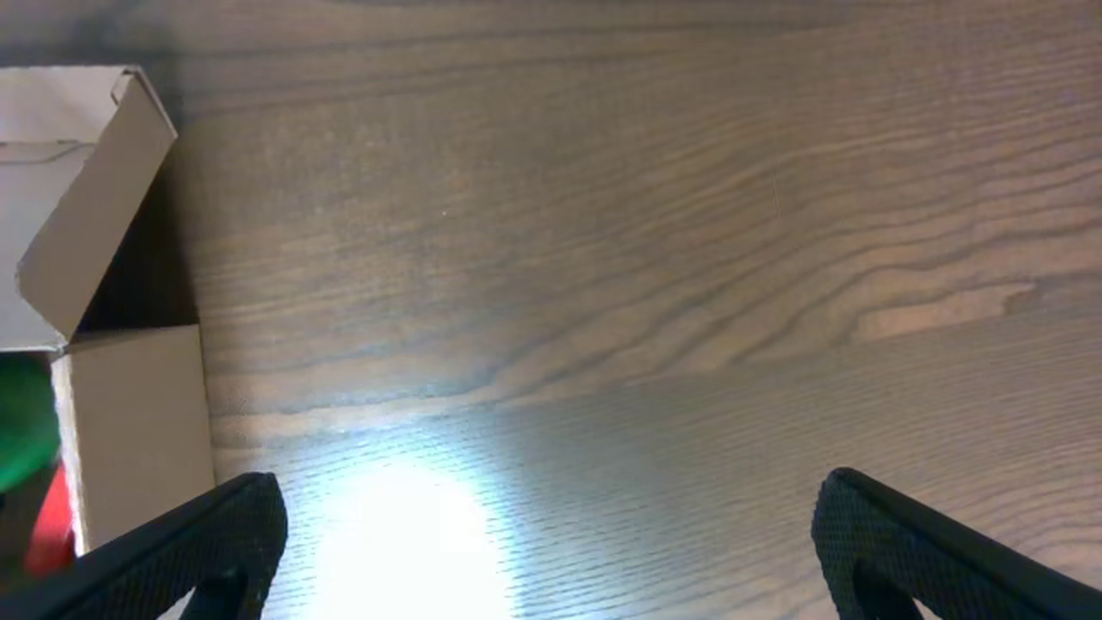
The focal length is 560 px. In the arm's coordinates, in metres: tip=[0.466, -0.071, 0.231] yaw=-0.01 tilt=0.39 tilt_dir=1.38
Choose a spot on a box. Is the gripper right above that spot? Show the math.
Box: at (86, 126)
Where the gripper would land: (519, 347)
Error right in the image ≈ -0.238 m
Error up in the image ≈ 0.123 m
Image right, in the arm's axes = (cos(yaw), sin(yaw)) = (cos(-0.01), sin(-0.01)) = (1.000, -0.010)
Image up, in the arm's axes = (-sin(yaw), cos(yaw)) = (0.010, 1.000)
Move = error right × image right + error up × image up = -0.238 × (1.000, -0.010) + 0.123 × (0.010, 1.000) = (-0.237, 0.125) m
Target = tip + move = (0.466, -0.071) + (-0.237, 0.125) = (0.229, 0.054) m
Length of the move = √((-0.237)² + 0.125²) = 0.268 m
Lined up (within 0.02 m)? 0.268 ≥ 0.02, so no
